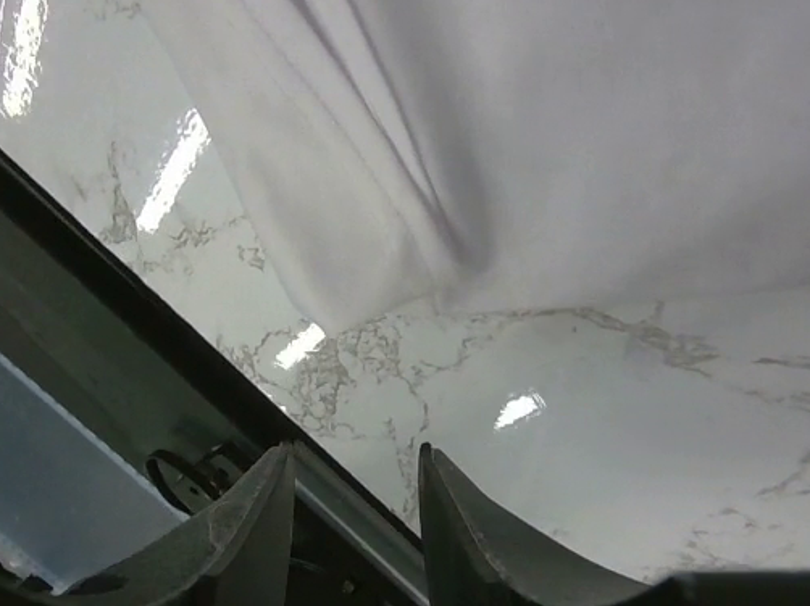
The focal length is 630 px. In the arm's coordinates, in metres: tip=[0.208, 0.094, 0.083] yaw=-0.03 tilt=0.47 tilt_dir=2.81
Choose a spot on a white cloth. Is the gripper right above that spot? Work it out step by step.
White cloth: at (491, 150)
Going straight down, the gripper lands at: (462, 295)
Gap right in the image ~ 0.004 m
Gap up in the image ~ 0.048 m
Image right, in the arm's axes = (cos(yaw), sin(yaw)) = (cos(-0.03), sin(-0.03)) = (1.000, -0.030)
Image up, in the arm's axes = (-sin(yaw), cos(yaw)) = (0.030, 1.000)
Move = gap right * image right + gap up * image up = 0.004 * (1.000, -0.030) + 0.048 * (0.030, 1.000) = (0.005, 0.048) m
New position = tip + move = (0.208, 0.094) + (0.005, 0.048) = (0.213, 0.142) m
Distance to move = sqrt(0.005**2 + 0.048**2) = 0.048 m
Lined up (within 0.02 m)? 0.048 >= 0.02, so no
